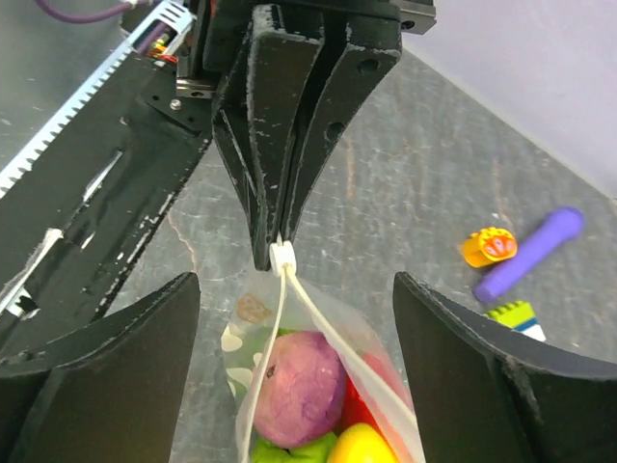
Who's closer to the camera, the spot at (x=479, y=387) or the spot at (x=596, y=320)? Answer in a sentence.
In the comparison between the spot at (x=479, y=387) and the spot at (x=596, y=320), the closer to the camera is the spot at (x=479, y=387).
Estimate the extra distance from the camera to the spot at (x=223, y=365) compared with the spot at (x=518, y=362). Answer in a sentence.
The depth of the spot at (x=223, y=365) exceeds that of the spot at (x=518, y=362) by 29.6 cm.
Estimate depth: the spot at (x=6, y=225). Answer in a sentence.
From where the picture was taken, the spot at (x=6, y=225) is about 32.8 cm away.
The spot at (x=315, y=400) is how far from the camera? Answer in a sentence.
Looking through the camera, the spot at (x=315, y=400) is about 26.2 cm away.
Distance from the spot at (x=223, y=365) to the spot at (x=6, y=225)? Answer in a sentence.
As the crow flies, the spot at (x=6, y=225) to the spot at (x=223, y=365) is 21.2 cm.
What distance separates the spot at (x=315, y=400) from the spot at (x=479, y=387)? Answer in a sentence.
The direct distance between the spot at (x=315, y=400) and the spot at (x=479, y=387) works out to 20.0 cm.
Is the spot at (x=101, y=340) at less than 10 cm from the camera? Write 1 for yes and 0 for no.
1
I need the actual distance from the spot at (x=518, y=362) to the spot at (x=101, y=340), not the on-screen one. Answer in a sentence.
The spot at (x=101, y=340) lies at a distance from the spot at (x=518, y=362) of about 8.0 cm.
